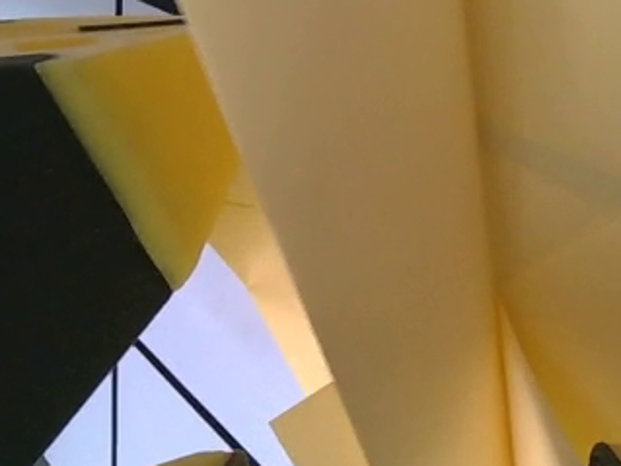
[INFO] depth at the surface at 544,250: 11.0 centimeters.
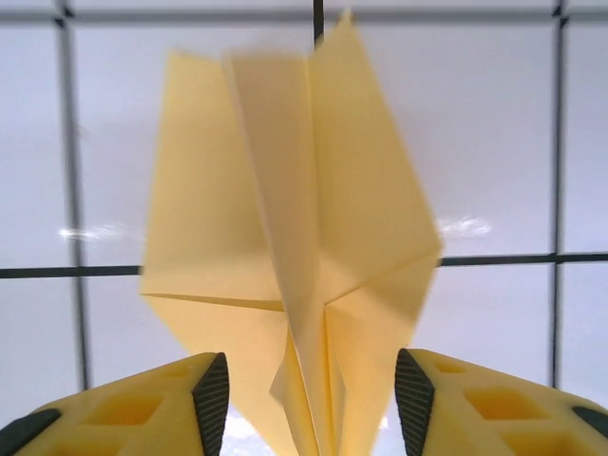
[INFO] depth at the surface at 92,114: 14.8 centimeters.
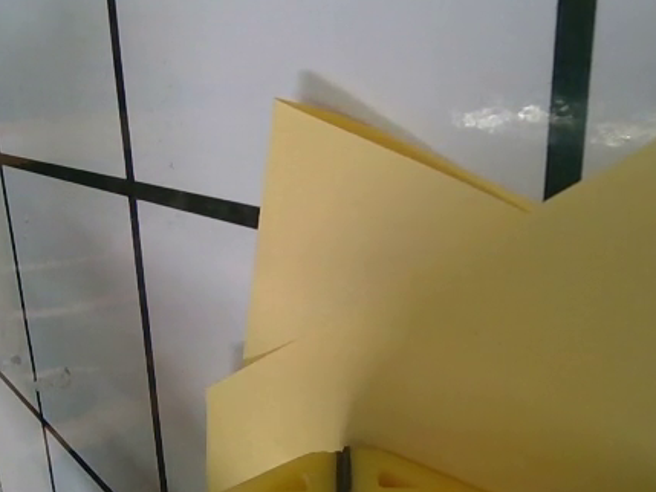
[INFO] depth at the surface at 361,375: 8.6 centimeters.
